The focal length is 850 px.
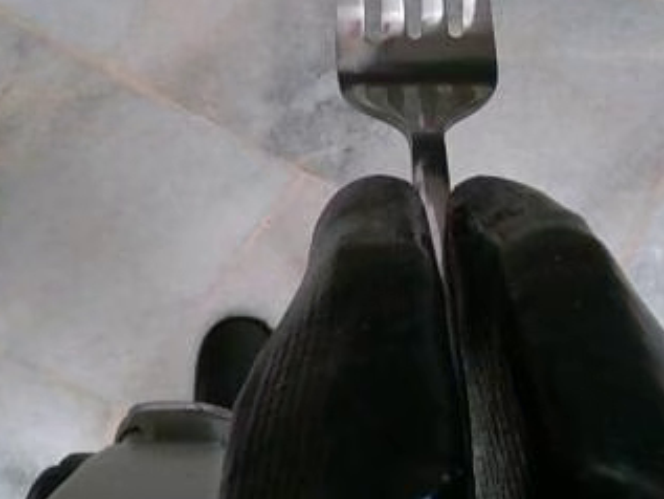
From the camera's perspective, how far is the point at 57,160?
0.652m

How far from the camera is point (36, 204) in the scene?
0.651 m

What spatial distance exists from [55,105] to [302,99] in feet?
0.644

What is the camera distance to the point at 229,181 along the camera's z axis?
655 mm

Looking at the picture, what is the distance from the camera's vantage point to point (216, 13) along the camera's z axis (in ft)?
2.164

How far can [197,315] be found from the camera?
65.1 centimetres

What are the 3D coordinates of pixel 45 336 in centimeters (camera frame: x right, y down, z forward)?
(-22.7, 6.8, 64.7)

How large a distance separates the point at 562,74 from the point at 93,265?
0.398 meters

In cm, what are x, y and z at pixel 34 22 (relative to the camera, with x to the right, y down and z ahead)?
(-24.0, -18.2, 65.6)

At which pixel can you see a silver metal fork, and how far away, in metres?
(417, 61), 0.116 metres

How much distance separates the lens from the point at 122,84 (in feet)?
2.151

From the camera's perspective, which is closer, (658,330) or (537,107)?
(658,330)

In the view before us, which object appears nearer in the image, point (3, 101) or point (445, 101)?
point (445, 101)

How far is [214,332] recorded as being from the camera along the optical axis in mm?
648

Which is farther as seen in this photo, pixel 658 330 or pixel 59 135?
pixel 59 135

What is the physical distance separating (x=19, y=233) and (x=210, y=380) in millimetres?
190

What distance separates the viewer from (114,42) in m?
0.657

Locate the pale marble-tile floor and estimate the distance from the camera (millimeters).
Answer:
(51, 143), 653 millimeters

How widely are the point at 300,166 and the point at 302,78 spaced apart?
7.0cm
